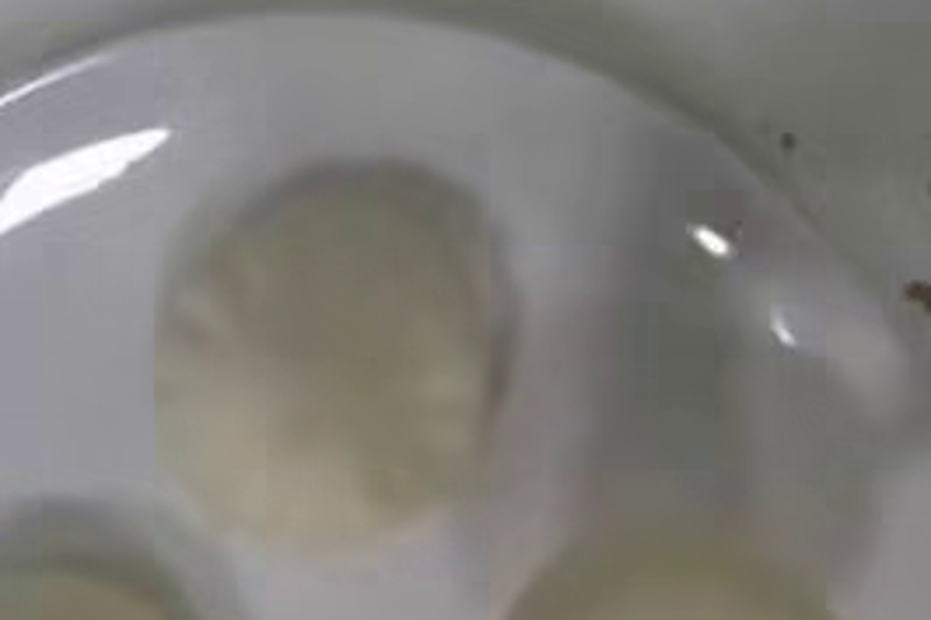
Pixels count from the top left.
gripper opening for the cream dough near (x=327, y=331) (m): 0.076
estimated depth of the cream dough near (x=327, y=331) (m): 0.264
